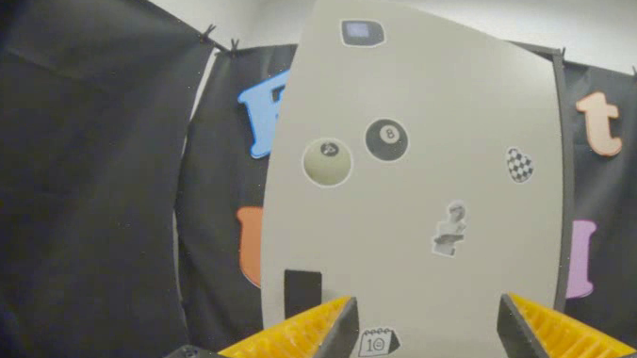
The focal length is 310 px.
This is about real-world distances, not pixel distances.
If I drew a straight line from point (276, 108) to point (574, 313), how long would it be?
49.4 in
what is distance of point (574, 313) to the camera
23.9 in
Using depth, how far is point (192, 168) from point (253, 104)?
13.4 in
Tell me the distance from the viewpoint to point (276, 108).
41.7 in
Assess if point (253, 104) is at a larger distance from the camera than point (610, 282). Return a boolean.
True
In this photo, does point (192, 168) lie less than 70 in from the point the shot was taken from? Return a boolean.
True
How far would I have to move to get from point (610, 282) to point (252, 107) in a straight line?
55.1 in
